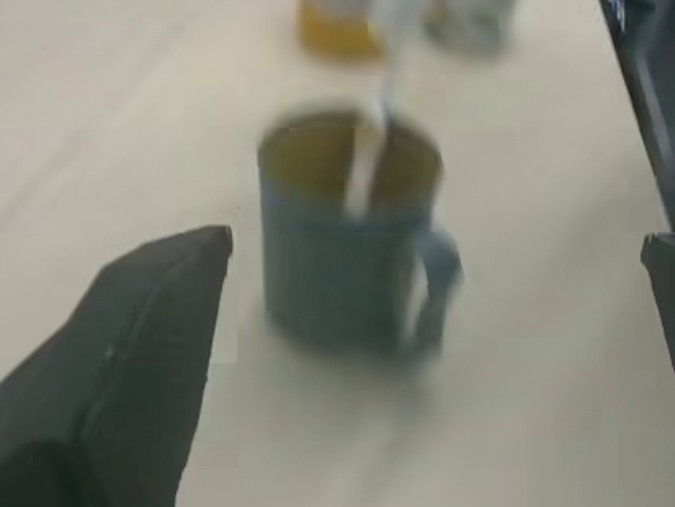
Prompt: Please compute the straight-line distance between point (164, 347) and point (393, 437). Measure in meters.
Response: around 0.227m

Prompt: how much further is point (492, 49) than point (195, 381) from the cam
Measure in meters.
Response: around 0.474m

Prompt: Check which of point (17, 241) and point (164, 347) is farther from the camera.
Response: point (17, 241)

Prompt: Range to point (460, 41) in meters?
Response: around 0.560m

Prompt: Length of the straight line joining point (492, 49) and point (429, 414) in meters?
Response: around 0.383m

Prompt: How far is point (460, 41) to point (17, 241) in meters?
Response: around 0.390m

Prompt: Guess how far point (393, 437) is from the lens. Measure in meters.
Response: around 0.287m

